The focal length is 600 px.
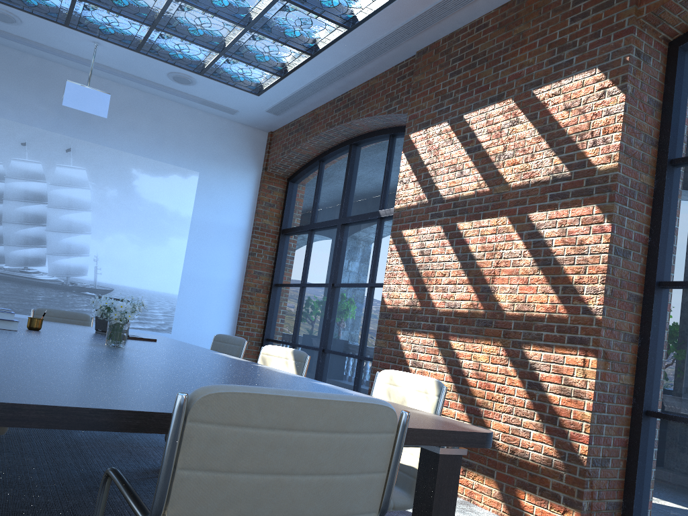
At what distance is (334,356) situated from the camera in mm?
7278

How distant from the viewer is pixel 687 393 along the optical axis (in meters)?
3.63

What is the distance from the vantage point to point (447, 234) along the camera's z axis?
5087 mm

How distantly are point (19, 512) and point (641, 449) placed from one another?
3550 millimetres

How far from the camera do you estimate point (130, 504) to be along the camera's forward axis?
1269 millimetres

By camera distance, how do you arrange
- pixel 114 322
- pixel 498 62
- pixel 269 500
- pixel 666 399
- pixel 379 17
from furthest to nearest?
1. pixel 379 17
2. pixel 498 62
3. pixel 666 399
4. pixel 114 322
5. pixel 269 500

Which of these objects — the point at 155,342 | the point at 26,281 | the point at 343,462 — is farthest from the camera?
the point at 26,281

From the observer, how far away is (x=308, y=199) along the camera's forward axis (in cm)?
868

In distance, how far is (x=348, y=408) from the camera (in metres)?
1.29

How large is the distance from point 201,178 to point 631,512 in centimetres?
692

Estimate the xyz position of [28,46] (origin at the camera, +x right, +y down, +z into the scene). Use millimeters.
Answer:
(-3839, -2869, 7246)

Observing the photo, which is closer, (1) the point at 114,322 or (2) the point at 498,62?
(1) the point at 114,322

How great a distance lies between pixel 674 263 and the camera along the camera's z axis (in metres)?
3.85

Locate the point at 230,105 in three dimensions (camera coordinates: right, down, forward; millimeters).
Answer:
(-1578, -2448, 8251)

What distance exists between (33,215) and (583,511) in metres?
7.02

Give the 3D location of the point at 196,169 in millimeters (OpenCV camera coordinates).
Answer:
(-2131, -1620, 8601)

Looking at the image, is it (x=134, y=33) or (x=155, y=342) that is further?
(x=134, y=33)

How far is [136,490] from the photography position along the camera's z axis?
3451 mm

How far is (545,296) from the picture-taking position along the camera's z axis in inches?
161

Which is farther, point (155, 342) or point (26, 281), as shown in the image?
point (26, 281)

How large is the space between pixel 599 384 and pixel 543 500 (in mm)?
836

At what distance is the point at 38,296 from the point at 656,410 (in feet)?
22.9

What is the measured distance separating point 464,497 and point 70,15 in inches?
242
